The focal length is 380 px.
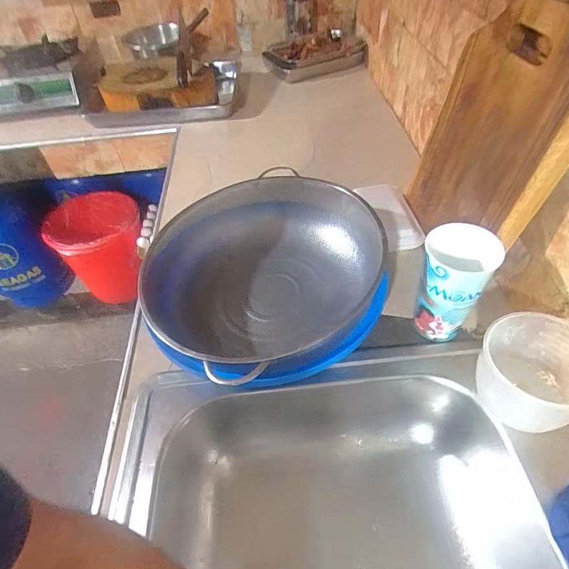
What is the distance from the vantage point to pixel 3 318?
1.621 meters

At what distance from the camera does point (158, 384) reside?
52.1 centimetres

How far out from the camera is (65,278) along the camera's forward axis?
59.46 inches

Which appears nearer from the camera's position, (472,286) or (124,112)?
(472,286)

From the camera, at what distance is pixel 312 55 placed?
1.132 m

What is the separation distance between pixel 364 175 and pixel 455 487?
0.901 meters

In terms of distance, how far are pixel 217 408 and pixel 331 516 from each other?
214 mm

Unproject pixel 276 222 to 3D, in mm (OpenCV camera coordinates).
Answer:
(-14, -108, 663)

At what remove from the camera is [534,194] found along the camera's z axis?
1.416 feet

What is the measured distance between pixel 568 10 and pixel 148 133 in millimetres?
980

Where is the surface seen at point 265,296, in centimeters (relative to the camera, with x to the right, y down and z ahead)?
(-3.0, 1.9, 60.9)

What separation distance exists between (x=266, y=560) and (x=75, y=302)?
1.538m

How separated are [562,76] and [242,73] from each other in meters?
1.191

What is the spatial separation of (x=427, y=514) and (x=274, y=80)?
4.402ft

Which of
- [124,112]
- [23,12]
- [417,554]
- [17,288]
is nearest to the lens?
[417,554]

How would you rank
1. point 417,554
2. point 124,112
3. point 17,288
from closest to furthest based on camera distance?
point 417,554, point 124,112, point 17,288

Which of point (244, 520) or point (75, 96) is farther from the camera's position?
point (75, 96)

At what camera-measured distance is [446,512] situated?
1.660ft

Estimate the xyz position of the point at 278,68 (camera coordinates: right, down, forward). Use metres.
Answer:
(-0.020, -0.733, 1.277)

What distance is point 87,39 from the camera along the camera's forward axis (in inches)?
51.99

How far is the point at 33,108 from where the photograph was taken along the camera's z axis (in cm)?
109.2

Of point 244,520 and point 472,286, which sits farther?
point 244,520

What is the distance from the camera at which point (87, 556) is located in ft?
0.942
